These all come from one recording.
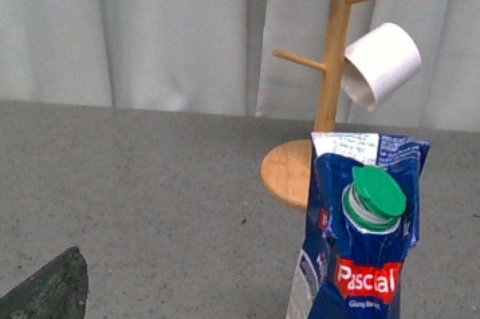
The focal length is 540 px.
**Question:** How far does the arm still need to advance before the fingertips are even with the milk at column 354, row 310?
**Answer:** 118 millimetres

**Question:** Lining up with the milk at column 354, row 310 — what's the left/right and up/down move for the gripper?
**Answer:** right 39 millimetres and down 128 millimetres

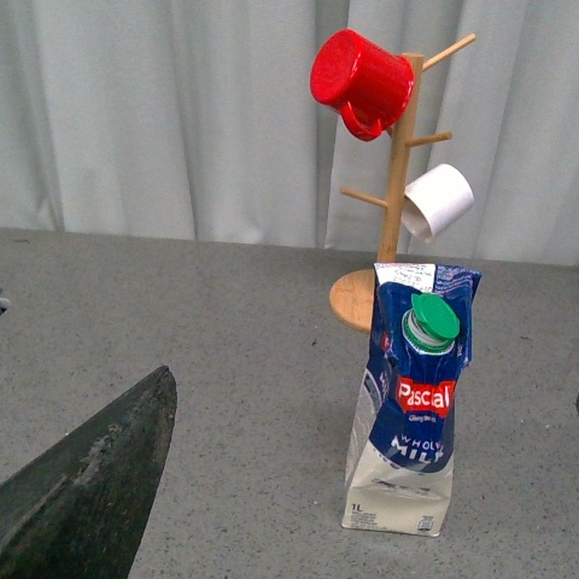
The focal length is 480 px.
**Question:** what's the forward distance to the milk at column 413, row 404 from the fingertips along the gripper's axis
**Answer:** 122 millimetres

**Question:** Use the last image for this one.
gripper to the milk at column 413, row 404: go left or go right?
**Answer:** right

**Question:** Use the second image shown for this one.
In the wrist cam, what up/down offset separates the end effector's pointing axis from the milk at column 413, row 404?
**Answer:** down 117 millimetres

